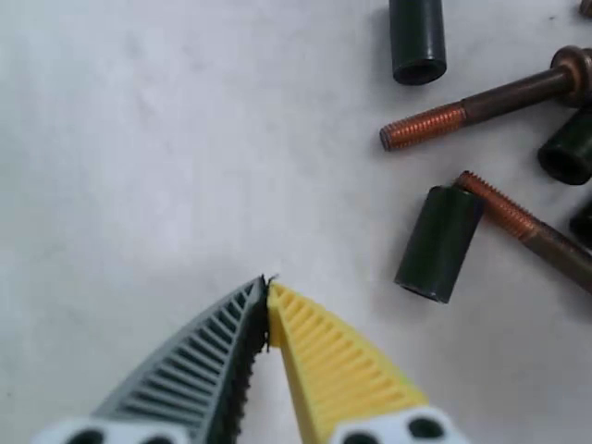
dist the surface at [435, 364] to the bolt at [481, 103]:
93 millimetres
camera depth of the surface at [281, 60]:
165 millimetres
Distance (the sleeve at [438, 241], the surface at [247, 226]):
68 millimetres
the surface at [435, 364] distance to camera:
141 millimetres
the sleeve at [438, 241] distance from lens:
135 millimetres
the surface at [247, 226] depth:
155 millimetres
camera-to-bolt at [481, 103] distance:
151 millimetres
